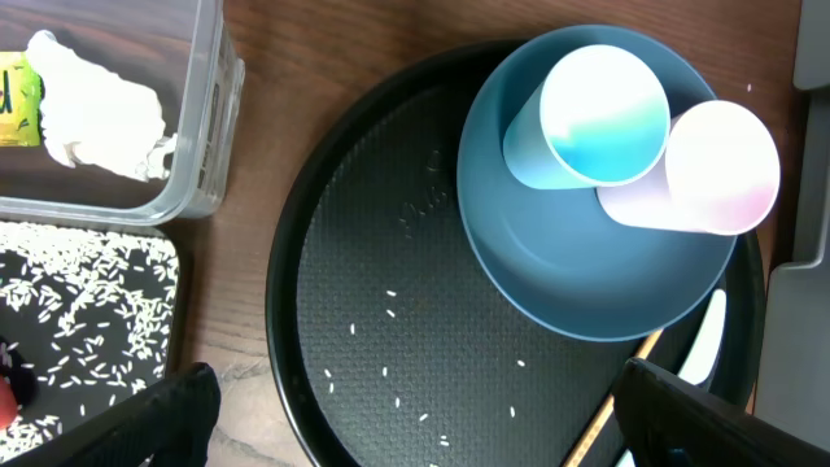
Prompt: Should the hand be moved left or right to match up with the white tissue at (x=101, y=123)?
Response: Left, I think.

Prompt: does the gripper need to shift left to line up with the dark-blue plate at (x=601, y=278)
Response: Nope

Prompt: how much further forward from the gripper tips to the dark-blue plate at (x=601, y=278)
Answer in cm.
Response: Approximately 18.9cm.

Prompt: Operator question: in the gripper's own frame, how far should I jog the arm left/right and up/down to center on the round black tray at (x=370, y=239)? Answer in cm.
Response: Move the gripper 3.2cm left and 5.6cm down.

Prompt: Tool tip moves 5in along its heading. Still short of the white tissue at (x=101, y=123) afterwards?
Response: Yep

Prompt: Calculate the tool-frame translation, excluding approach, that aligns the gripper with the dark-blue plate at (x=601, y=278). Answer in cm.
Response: Move the gripper 13.3cm right and 9.0cm down.

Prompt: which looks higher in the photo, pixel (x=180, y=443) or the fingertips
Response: In the photo, the fingertips appear higher than pixel (x=180, y=443).

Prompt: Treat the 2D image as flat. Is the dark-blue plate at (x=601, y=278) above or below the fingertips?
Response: In the 2D image, the dark-blue plate at (x=601, y=278) is above the fingertips.

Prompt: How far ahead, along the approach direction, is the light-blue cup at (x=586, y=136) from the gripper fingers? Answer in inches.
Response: Roughly 7.7in.

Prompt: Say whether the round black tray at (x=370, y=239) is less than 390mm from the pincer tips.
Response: Yep

